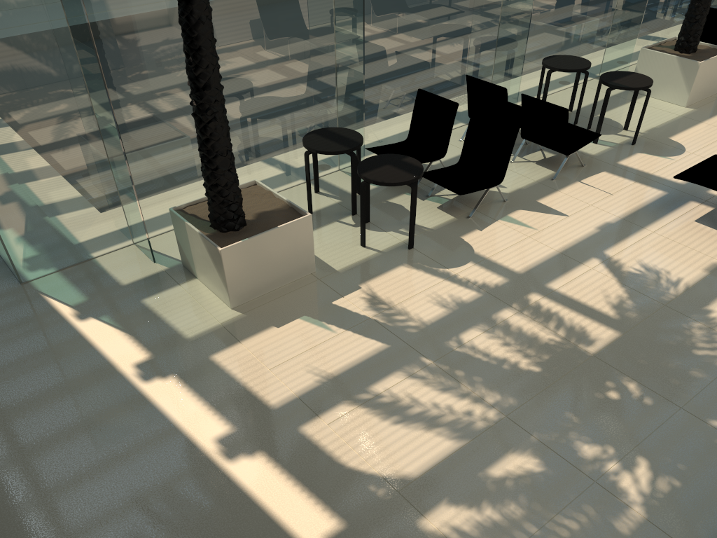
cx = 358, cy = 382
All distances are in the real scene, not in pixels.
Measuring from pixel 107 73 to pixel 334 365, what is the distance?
136 inches

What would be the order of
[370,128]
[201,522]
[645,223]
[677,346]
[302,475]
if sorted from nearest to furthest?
1. [201,522]
2. [302,475]
3. [677,346]
4. [645,223]
5. [370,128]

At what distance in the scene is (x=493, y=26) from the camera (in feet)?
27.4

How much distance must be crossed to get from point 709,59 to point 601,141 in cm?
242

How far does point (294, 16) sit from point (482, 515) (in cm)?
553

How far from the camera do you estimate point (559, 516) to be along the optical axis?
411cm

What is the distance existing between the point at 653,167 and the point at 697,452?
4.97m

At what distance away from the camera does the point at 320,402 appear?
4.91m

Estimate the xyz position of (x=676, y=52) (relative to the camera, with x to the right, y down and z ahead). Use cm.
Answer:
(495, -514, 952)

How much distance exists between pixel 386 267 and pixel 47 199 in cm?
336

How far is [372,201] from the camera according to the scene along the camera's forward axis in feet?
24.1

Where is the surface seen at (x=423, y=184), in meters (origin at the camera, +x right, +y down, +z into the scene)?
(0.82, -2.49, 7.67)

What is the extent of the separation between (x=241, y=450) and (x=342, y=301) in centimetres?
199

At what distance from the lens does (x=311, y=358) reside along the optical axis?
5.30 meters

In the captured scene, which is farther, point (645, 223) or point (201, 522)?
point (645, 223)

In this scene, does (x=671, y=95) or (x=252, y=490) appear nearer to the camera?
(x=252, y=490)

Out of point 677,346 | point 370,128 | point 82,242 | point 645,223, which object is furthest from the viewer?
point 370,128

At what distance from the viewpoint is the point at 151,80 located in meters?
5.90

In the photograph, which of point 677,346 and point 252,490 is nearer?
point 252,490

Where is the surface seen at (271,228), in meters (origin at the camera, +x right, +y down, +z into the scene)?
(-0.81, -1.44, 5.70)

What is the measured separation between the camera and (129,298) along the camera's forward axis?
596 cm

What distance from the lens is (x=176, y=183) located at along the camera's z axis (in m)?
6.63

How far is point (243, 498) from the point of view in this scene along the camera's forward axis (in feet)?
13.9
